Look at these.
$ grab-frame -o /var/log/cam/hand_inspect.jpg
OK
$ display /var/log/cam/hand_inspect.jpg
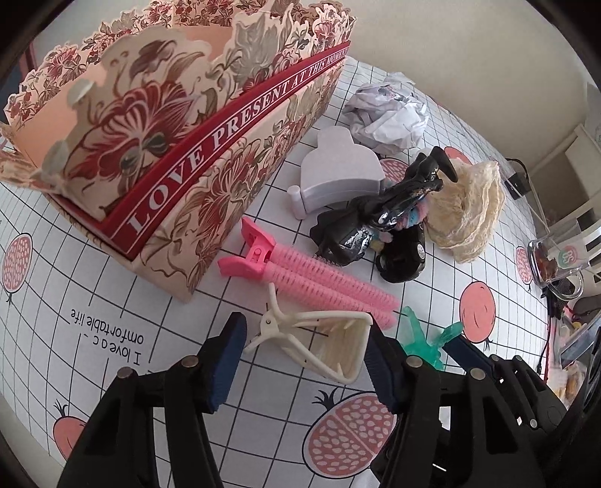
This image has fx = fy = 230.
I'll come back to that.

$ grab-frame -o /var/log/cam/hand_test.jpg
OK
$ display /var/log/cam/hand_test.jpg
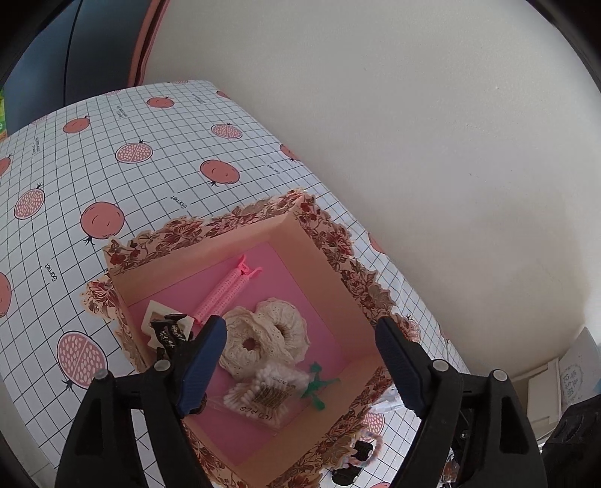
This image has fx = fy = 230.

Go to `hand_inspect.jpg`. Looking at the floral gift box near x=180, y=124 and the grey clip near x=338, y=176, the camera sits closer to the floral gift box.
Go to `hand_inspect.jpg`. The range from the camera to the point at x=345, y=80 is 10.1 inches.
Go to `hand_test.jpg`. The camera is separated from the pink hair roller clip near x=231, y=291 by 10.0 inches.
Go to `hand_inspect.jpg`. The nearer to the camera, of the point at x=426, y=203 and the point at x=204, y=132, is the point at x=204, y=132.
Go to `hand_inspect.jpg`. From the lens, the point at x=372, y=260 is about 6.2 inches away.
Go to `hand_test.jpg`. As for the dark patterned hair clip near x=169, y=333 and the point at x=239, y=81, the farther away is the point at x=239, y=81.
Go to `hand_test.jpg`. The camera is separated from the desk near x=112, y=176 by 9.9 inches.
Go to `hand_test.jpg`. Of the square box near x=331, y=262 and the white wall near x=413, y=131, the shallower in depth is the square box.
